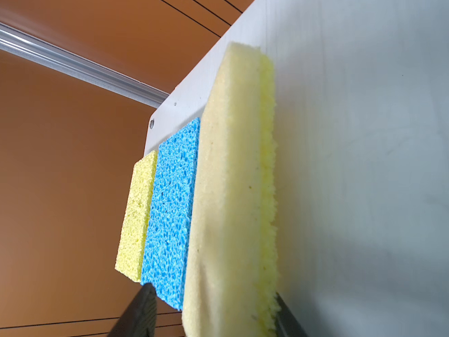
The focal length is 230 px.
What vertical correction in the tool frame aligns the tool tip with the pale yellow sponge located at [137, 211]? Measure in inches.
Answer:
down: 2.6
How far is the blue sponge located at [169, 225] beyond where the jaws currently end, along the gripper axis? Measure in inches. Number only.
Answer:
2.9
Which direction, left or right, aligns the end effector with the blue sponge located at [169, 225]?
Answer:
left
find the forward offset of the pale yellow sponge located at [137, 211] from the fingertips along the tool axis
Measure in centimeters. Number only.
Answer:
13.8
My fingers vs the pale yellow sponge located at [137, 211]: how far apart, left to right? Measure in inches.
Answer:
left: 2.8
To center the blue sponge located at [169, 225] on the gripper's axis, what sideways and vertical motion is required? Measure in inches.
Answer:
left: 1.0 and down: 1.2
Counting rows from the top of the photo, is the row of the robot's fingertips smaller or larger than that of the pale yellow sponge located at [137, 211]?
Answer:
larger
